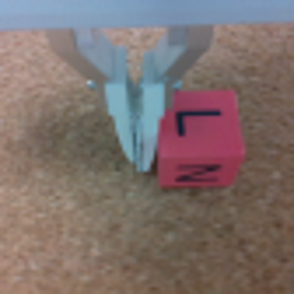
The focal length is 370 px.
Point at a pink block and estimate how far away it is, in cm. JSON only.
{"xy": [201, 145], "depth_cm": 16.8}
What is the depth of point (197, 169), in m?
0.179
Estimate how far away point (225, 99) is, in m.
0.179
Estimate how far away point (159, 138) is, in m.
0.172
